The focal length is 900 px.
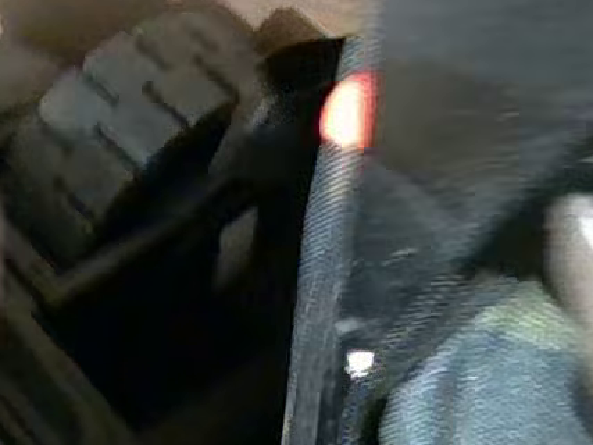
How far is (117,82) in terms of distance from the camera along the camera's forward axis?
1.146ft

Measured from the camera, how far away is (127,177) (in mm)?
338

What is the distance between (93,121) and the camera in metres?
0.344

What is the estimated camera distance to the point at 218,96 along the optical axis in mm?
351

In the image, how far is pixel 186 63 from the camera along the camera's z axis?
0.359 m

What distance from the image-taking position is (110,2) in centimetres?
44.4

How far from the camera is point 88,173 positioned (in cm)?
34.0

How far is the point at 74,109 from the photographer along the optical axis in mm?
344
